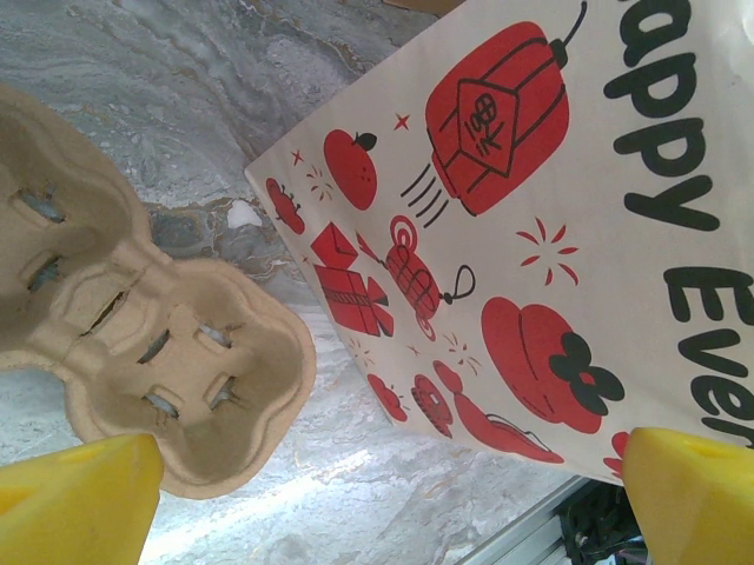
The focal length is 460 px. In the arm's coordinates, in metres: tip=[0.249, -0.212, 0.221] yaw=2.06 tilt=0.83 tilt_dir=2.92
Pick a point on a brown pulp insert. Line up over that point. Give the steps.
Brown pulp insert: pixel (166, 347)
Going straight down, the gripper lands at: (183, 389)
Gap right in the picture ≈ -0.010 m
Gap up in the picture ≈ 0.024 m
Picture right, in the arm's axes = (cos(yaw), sin(yaw)) = (cos(2.06), sin(2.06)) = (-0.470, 0.883)
Picture up, in the arm's axes = (-sin(yaw), cos(yaw)) = (-0.883, -0.470)
Move = gap right * picture right + gap up * picture up = -0.010 * (-0.470, 0.883) + 0.024 * (-0.883, -0.470) = (-0.016, -0.020) m
Target = tip + move = (0.249, -0.212) + (-0.016, -0.020) = (0.233, -0.232) m
Distance to move = sqrt((-0.016)^2 + (-0.020)^2) = 0.026 m
Lined up already (within 0.02 m)? 0.026 >= 0.02, so no
